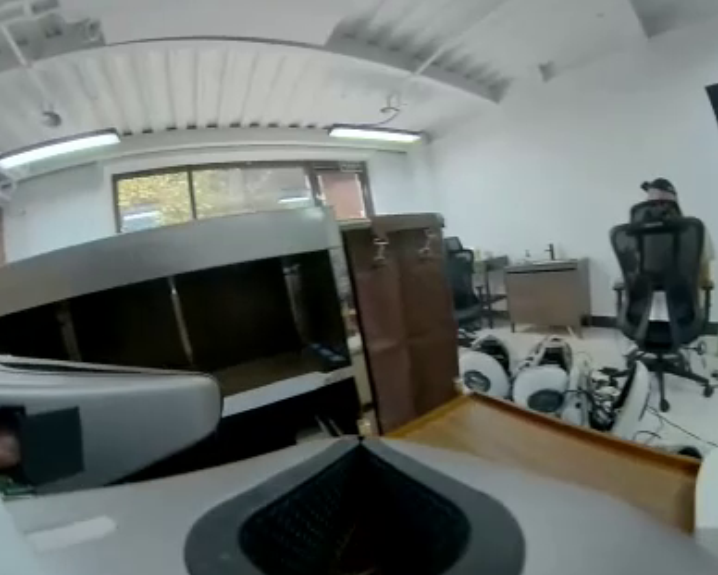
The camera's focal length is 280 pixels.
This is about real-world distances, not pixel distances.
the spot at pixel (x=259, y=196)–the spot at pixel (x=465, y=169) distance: 2.77 m.
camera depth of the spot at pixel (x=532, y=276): 2.62 m.
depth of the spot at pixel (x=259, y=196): 3.48 m.
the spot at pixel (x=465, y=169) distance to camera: 3.52 m.
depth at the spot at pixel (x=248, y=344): 0.83 m.
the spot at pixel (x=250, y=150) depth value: 3.24 m.
